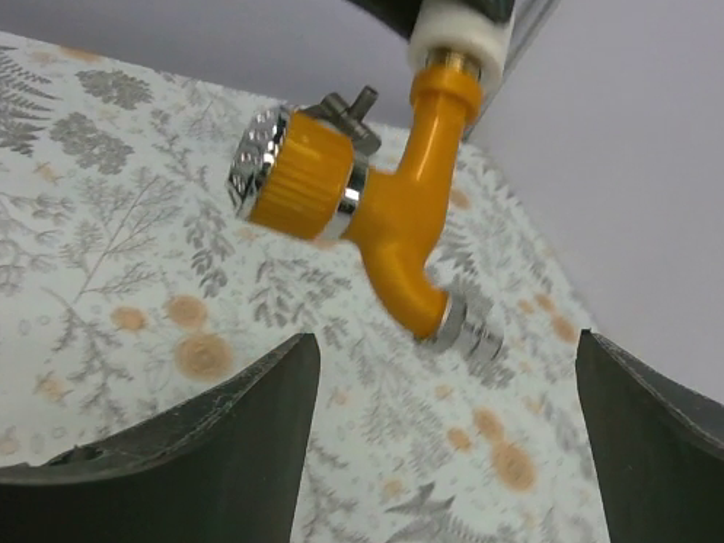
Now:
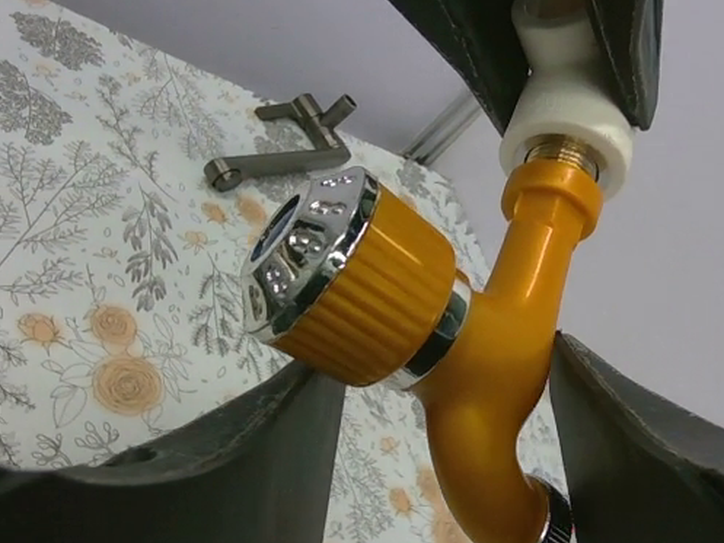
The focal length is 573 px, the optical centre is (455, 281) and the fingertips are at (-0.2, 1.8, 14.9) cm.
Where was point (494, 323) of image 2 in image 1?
[392, 192]
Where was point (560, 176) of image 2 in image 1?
[441, 78]
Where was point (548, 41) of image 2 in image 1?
out of view
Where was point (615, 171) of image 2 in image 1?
[490, 67]
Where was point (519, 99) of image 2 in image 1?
[414, 24]
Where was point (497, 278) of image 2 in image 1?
[401, 165]
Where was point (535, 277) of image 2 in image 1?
[425, 159]
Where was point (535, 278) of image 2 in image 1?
[425, 160]
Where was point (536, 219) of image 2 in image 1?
[427, 114]
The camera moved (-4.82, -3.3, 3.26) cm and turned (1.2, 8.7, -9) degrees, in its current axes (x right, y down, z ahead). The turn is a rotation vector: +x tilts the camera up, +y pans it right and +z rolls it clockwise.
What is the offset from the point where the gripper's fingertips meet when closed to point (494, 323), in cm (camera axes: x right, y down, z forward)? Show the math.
In image 1: (392, 192)
Lens distortion: small
Corrected for the turn = (392, 192) rotated by (-1.2, -8.7, 9) degrees = (317, 186)
Disparity in x = 317 - 494 = -177 px
Pixels from centre = 317 - 455 = -138 px
Depth = (focal length * move right - pixels from centre * move ahead) / disparity = (573 * (-4.82) - (-138) * 3.26) / (-177) = (-2761.86 - (-449.88)) / (-177) = -2311.98 / (-177) = 13.1 cm
Right of the camera = (x - centre x) * depth / focal length = (494 - 455) * 13.1 / 573 = 0.9 cm
Down from the camera = (y - centre y) * depth / focal length = (323 - 281) * 13.1 / 573 = 1.0 cm
Offset = (right, down, depth) - fingertips = (0.9, 1.0, 13.1) - (-0.2, 1.8, 14.9) = (1.1, -0.8, -1.8) cm
Between the fingers? no
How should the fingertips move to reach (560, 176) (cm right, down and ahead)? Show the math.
In image 1: (441, 78)
Lens distortion: small
Corrected for the turn = (441, 78) rotated by (-1.2, -8.7, 9) degrees = (385, 83)
Disparity in x = 385 - 560 = -175 px
Pixels from centre = 385 - 455 = -70 px
Depth = (focal length * move right - pixels from centre * move ahead) / disparity = (573 * (-4.82) - (-70) * 3.26) / (-175) = (-2761.86 - (-228.2)) / (-175) = -2533.66 / (-175) = 14.5 cm
Right of the camera = (x - centre x) * depth / focal length = (560 - 455) * 14.5 / 573 = 2.7 cm
Down from the camera = (y - centre y) * depth / focal length = (176 - 281) * 14.5 / 573 = -2.7 cm
Offset = (right, down, depth) - fingertips = (2.7, -2.7, 14.5) - (-0.2, 1.8, 14.9) = (2.9, -4.5, -0.4) cm
Between the fingers? no
